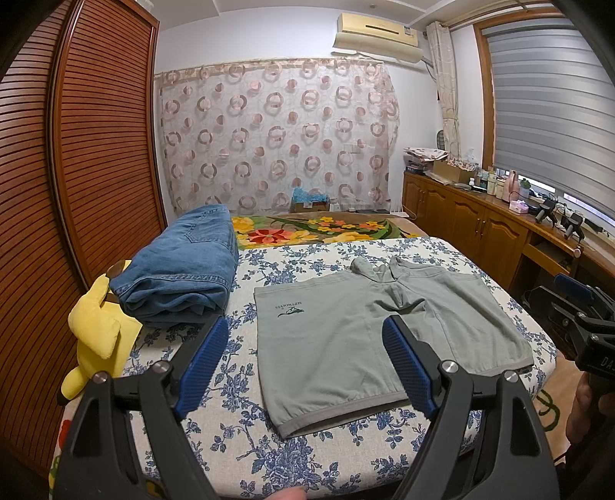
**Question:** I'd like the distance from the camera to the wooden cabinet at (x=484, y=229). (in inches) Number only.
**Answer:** 48.2

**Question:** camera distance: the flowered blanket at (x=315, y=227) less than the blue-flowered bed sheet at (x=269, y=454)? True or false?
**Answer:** False.

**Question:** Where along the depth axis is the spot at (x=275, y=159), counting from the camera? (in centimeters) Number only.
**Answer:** 201.5

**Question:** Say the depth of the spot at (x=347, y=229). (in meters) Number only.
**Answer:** 1.367

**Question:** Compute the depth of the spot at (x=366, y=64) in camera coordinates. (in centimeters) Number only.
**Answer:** 163.4

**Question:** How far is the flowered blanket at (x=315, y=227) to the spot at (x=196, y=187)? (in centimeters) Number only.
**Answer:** 133.9

